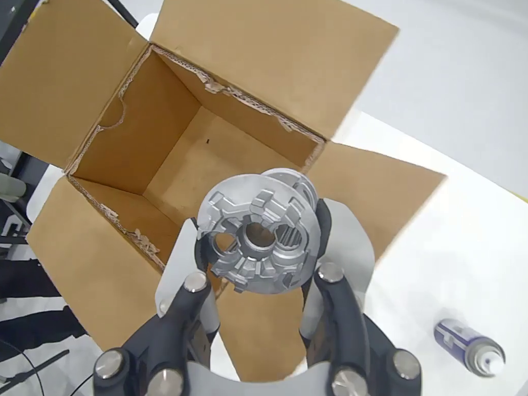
For my lab report, what is the width of the white-and-purple spray can at <469, 349>? A rough figure will do.
About 40 mm

Find the distance between the white-and-purple spray can at <469, 349> and the camera. A rough figure will do.
About 263 mm

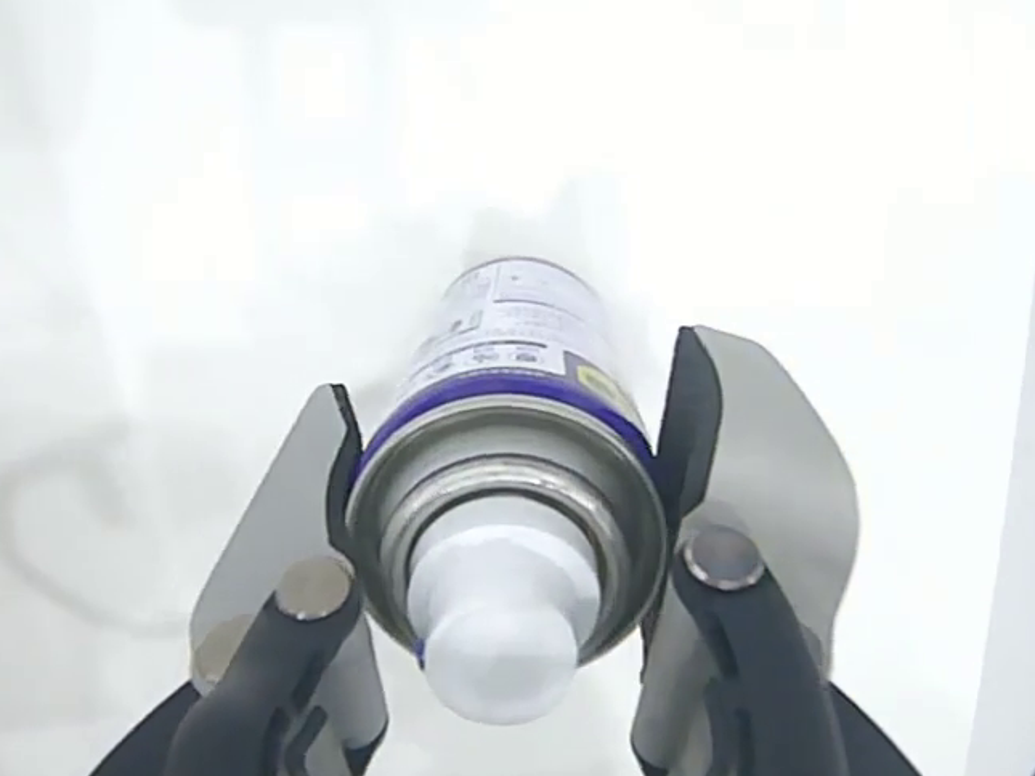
For my lab report, what is the width of the white cap at <495, 616>? A rough figure will do.
About 21 mm

Find the distance between the white cap at <495, 616> and the camera. A rough figure will do.
About 77 mm

